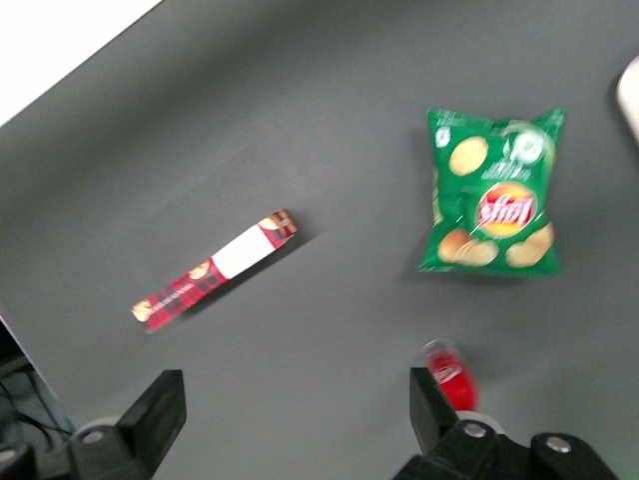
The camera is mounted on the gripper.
Could you work out the distance between the spot at (162, 72) and the spot at (598, 295)?
A) 1436 mm
B) 988 mm
C) 680 mm
D) 2086 mm

C

Estimate depth: the spot at (598, 295).
A) 299 mm
B) 523 mm
C) 915 mm

B

Depth ordering question: the spot at (466, 425) in front of the spot at (85, 331) relative to the camera?
A) Yes
B) No

A

Given 350 mm, is the spot at (483, 376) nearer the camera than that?
A) No
B) Yes

A

What is the distance between the camera and the spot at (495, 65)?
A) 499 mm
B) 257 mm
C) 1874 mm
D) 967 mm

A

